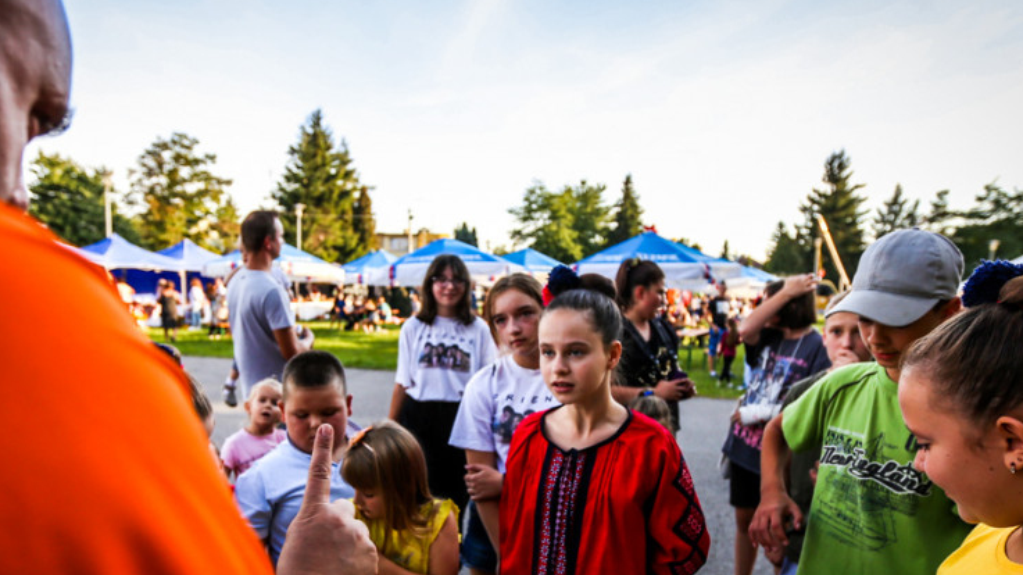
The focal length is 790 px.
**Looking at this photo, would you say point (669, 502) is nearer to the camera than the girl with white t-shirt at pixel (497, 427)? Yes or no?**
yes

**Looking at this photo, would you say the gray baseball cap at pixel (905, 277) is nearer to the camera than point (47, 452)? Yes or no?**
no

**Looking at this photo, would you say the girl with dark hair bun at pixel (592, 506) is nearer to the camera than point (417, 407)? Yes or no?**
yes

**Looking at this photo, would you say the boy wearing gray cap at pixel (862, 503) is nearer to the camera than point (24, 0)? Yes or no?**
no

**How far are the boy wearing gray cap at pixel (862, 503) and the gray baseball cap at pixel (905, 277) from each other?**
That's roughly 43.8 cm.

